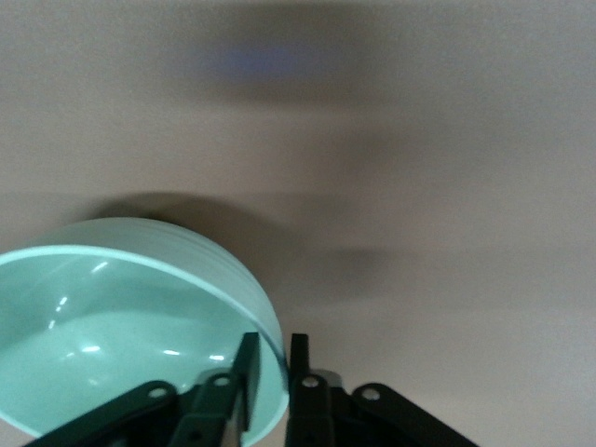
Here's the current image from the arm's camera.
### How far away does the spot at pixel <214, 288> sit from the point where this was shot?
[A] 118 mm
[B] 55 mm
[A]

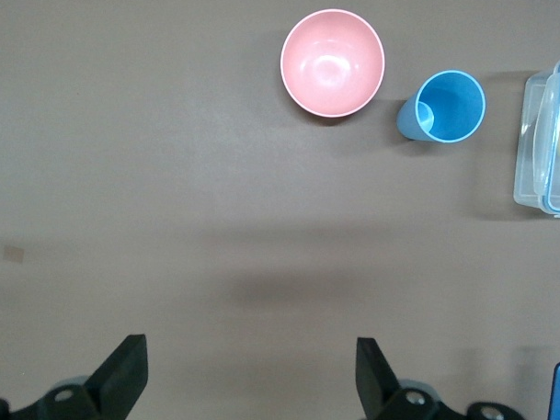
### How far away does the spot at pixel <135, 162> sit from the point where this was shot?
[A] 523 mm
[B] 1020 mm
[A]

